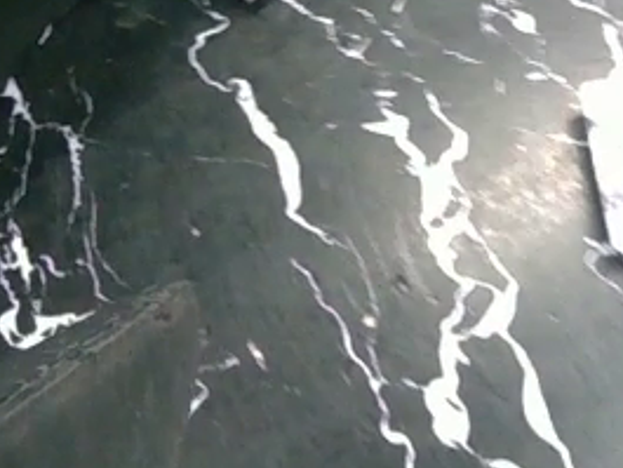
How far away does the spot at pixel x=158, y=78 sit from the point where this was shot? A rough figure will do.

35 cm

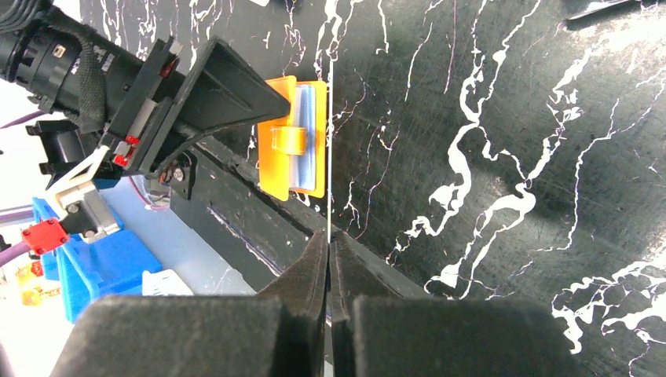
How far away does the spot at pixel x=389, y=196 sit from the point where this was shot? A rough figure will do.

28 cm

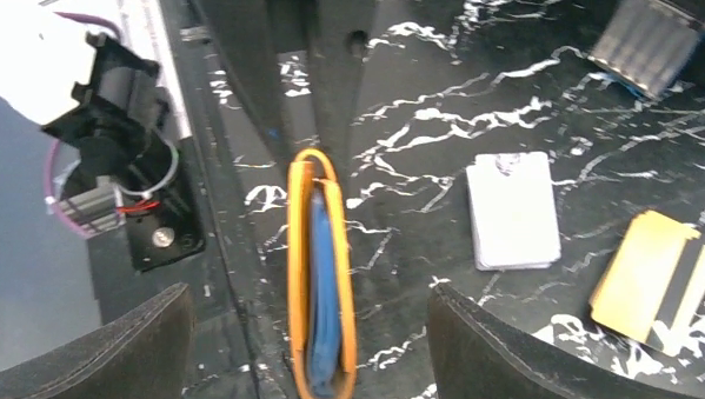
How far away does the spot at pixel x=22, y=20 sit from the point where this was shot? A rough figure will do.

32 cm

